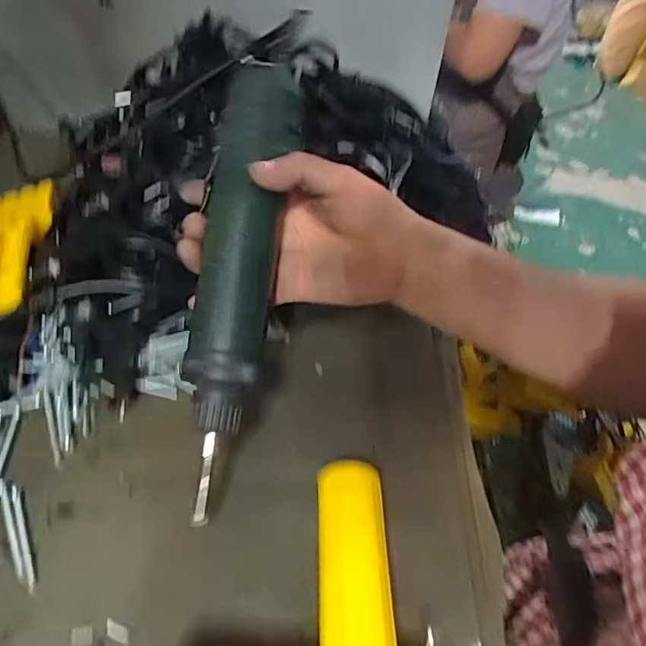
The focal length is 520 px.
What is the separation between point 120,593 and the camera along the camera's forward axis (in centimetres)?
25.5

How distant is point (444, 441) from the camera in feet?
1.145

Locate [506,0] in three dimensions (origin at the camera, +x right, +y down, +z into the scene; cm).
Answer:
(35.4, -62.2, 100.1)

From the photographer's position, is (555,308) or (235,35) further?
(235,35)

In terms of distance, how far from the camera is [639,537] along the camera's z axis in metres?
0.235

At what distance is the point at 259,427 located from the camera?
33.1 centimetres

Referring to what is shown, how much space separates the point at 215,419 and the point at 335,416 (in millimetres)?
112

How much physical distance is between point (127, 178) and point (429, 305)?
0.289 metres

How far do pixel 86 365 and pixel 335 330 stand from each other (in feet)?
0.592

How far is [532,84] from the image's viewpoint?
1229 mm

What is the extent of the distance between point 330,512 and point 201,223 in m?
0.167

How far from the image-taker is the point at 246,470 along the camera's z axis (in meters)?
0.305

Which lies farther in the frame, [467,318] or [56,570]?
[467,318]

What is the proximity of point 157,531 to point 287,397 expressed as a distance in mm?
119

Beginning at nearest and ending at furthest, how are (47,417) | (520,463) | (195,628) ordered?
1. (195,628)
2. (47,417)
3. (520,463)

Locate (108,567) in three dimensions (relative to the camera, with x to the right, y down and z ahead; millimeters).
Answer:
(-110, 125, 266)

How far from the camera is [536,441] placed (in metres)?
1.013

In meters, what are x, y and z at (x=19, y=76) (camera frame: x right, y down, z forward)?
(-0.378, -0.307, 0.646)

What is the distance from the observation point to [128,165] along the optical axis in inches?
17.70

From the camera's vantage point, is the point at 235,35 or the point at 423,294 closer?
the point at 423,294

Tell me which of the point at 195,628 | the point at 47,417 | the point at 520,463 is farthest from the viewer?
the point at 520,463

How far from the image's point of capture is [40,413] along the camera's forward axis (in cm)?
33.6

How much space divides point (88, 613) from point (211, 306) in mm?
159
